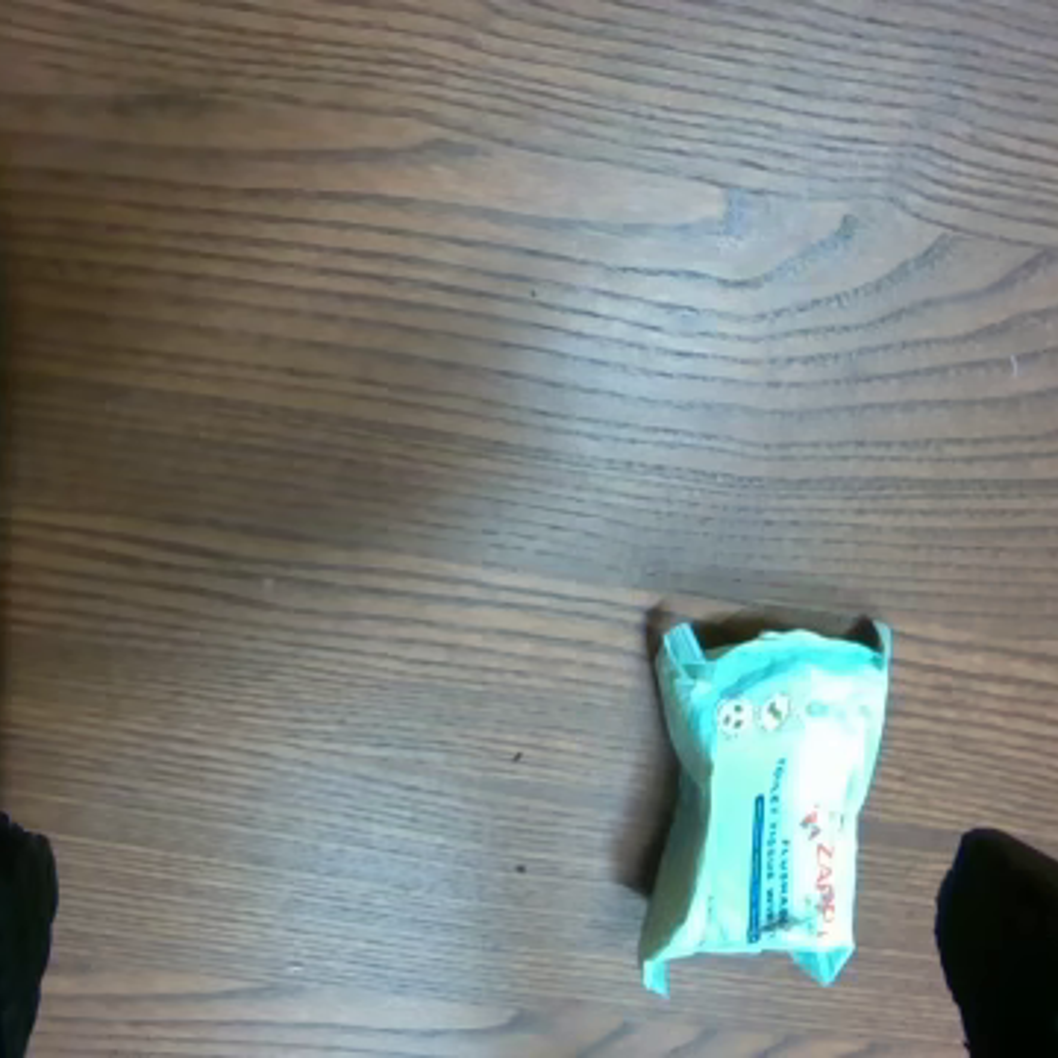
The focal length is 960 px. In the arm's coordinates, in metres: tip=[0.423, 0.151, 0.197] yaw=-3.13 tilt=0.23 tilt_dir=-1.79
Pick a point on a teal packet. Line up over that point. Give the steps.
Teal packet: pixel (771, 700)
Going straight down, the gripper lands at: (447, 490)
Gap right in the image ≈ 0.096 m
Gap up in the image ≈ -0.059 m
Image right, in the arm's axes = (cos(yaw), sin(yaw)) = (cos(-3.13), sin(-3.13)) = (-1.000, -0.012)
Image up, in the arm's axes = (-sin(yaw), cos(yaw)) = (0.012, -1.000)
Move = gap right × image right + gap up × image up = 0.096 × (-1.000, -0.012) + (-0.059) × (0.012, -1.000) = (-0.097, 0.058) m
New position = tip + move = (0.423, 0.151) + (-0.097, 0.058) = (0.326, 0.209) m
Length of the move = √((-0.097)² + 0.058²) = 0.113 m
Lined up before the move (within 0.02 m)? 0.113 ≥ 0.02, so no
